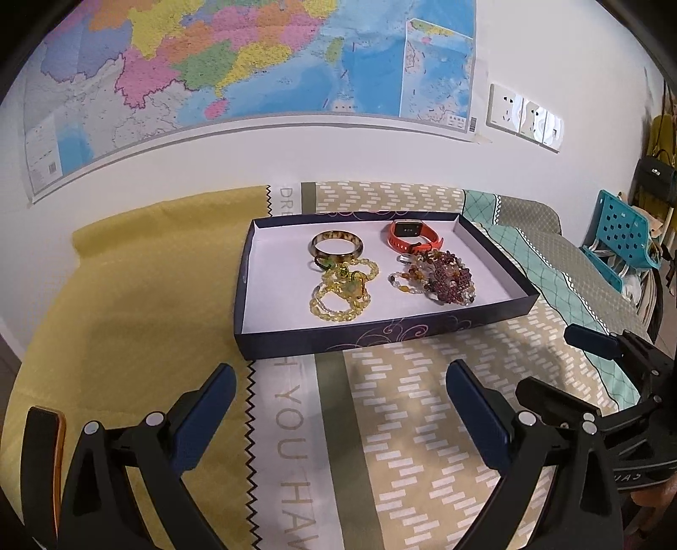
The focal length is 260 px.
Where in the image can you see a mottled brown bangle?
(337, 246)

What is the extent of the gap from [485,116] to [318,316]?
18.10 inches

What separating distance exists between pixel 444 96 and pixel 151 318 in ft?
1.694

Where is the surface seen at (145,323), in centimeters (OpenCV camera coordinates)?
(-19.5, 3.0, 20.8)

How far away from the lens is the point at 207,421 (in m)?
0.080

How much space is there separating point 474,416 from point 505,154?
1.736 feet

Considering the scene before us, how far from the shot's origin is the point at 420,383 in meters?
0.183

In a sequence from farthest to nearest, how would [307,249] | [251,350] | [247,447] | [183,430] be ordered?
[307,249] → [251,350] → [247,447] → [183,430]

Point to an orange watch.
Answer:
[413, 238]

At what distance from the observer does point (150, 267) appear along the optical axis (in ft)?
0.914

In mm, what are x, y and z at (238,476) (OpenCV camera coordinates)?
(-63, 114, 123)

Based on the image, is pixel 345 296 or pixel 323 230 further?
pixel 323 230

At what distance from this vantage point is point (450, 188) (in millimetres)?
413

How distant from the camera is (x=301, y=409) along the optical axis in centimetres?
16.4

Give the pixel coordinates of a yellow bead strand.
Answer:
[343, 292]

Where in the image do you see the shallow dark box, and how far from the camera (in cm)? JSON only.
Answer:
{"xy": [423, 330], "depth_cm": 20.7}

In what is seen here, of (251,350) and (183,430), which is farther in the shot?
(251,350)

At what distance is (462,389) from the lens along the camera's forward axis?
0.306ft

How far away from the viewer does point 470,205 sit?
42.9 cm

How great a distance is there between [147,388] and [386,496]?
193mm

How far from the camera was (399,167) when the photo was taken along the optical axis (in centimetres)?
39.0
